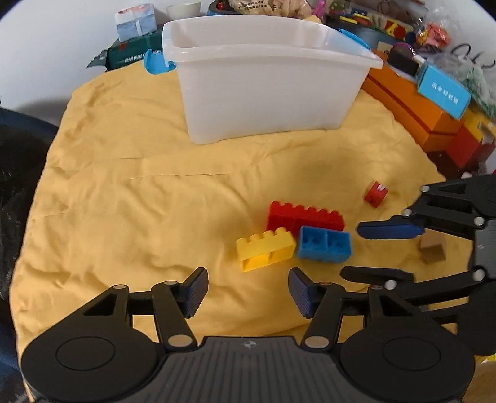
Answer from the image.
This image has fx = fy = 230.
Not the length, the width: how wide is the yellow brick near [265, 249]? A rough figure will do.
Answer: About 3 centimetres
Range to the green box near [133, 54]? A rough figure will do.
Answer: About 41 centimetres
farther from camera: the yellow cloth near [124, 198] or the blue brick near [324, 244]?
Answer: The yellow cloth
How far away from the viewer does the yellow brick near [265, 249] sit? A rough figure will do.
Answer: About 19 centimetres
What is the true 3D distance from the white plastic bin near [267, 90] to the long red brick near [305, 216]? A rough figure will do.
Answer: About 15 centimetres
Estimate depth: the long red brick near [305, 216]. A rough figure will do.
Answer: About 21 centimetres
